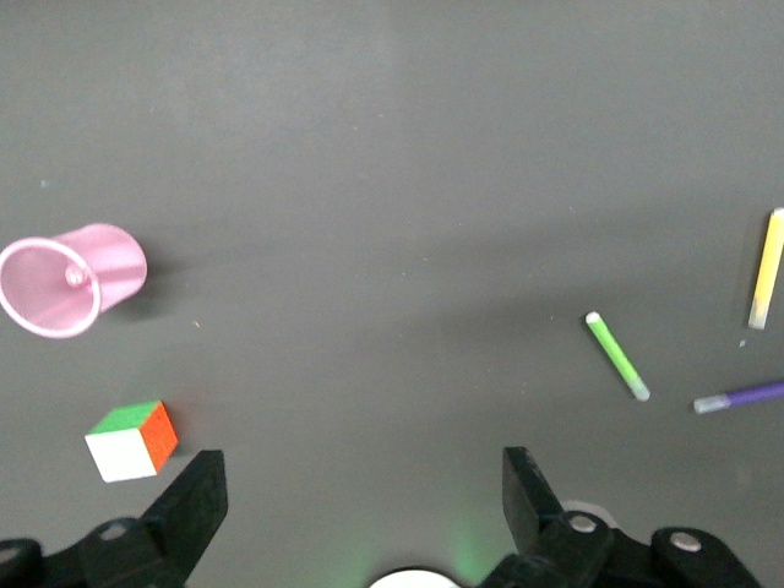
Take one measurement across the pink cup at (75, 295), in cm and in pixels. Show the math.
True size ≈ 9.2 cm
Edges: (63, 234), (83, 331)
Apparent size = √((83 − 63)² + (331 − 234)²) = 99 px
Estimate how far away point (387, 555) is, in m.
0.640
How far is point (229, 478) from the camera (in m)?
0.597
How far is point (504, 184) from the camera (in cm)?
48.6
